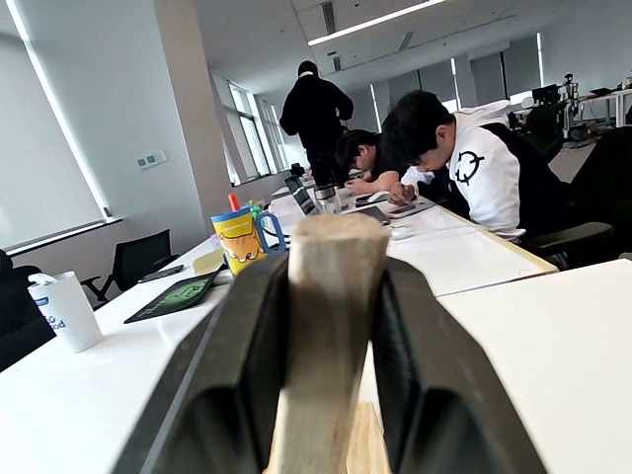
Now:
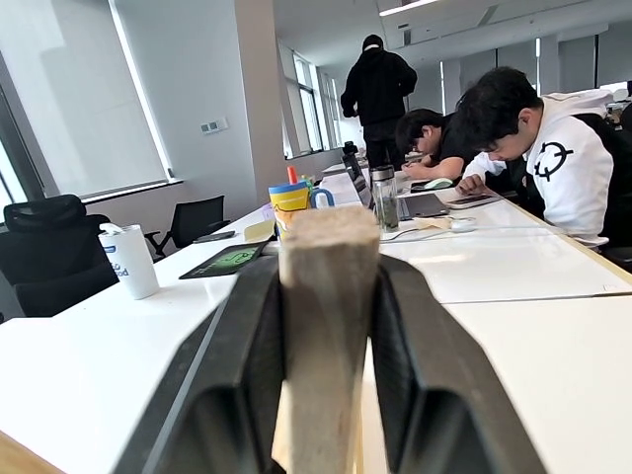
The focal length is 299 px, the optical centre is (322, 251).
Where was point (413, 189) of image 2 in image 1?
[357, 203]
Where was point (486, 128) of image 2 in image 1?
[409, 147]
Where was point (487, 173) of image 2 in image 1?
[419, 183]
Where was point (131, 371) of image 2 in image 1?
[77, 430]
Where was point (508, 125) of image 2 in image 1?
[427, 142]
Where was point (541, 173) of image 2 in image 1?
[461, 179]
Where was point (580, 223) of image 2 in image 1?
[499, 219]
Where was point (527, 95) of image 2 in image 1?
[440, 113]
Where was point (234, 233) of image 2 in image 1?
[183, 267]
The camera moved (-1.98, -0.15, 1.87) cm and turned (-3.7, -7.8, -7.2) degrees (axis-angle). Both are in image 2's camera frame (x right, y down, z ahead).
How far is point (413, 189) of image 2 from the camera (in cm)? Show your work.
Same point in image 1: (357, 203)
Lens distortion: small
With the camera's turn undone = (357, 203) rotated by (3.7, 7.8, 7.2) degrees = (407, 189)
Disparity in x = 407 - 413 = -6 px, too small to triangulate
Depth ≈ 136.3 cm
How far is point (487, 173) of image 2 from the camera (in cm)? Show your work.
Same point in image 1: (419, 183)
Lens distortion: small
With the camera's turn undone = (419, 183) rotated by (3.7, 7.8, 7.2) degrees = (478, 174)
Disparity in x = 478 - 487 = -9 px, too small to triangulate
Depth ≈ 114.5 cm
